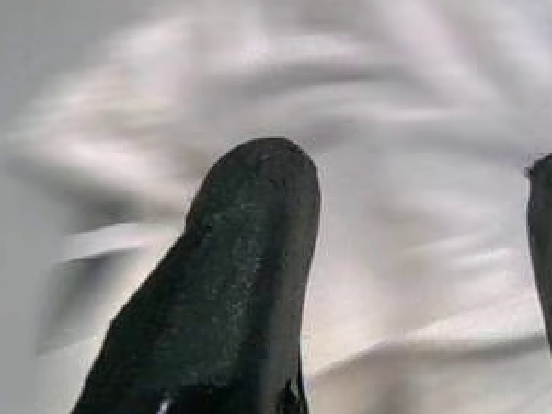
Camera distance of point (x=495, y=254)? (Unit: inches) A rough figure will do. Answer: 8 in
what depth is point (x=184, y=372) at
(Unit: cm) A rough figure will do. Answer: 6 cm
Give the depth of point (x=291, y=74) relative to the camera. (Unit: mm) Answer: 252 mm
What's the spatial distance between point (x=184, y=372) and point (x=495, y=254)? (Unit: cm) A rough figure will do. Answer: 15 cm
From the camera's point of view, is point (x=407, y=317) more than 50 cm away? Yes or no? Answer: no
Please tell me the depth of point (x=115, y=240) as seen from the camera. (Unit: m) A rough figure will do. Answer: 0.30 m
